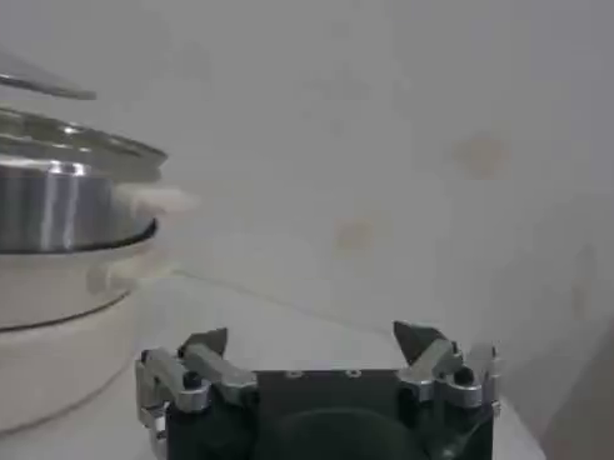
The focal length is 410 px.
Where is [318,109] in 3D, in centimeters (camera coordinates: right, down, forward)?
(1.7, -18.8, 64.0)

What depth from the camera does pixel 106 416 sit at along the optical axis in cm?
34.4

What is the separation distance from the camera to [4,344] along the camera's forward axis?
0.890 feet

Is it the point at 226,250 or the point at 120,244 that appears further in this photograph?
the point at 226,250

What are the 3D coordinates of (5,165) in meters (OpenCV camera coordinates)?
(-0.184, -0.039, 0.241)

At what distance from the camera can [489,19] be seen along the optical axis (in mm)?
597

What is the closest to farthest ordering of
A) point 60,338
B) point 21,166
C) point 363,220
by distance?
point 21,166, point 60,338, point 363,220

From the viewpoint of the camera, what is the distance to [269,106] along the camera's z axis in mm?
648

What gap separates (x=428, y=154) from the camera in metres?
0.64

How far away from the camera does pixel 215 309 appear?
0.61m

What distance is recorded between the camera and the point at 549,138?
2.023ft

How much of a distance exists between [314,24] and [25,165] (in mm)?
497

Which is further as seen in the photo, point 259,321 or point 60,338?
point 259,321

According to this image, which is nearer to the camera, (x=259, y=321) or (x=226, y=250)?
(x=259, y=321)

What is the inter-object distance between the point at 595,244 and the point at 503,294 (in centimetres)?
15.5

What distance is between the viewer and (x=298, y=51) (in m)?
0.63

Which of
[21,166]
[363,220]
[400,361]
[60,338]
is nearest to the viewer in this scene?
[21,166]

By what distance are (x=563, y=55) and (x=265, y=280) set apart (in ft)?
1.85

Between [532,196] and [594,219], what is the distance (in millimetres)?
100

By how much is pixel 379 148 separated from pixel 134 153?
0.36 meters

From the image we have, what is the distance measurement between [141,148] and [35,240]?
20.7 cm

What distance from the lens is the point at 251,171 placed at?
0.67 m

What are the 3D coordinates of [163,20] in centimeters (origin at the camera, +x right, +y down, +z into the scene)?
(-23.0, -33.3, 64.3)
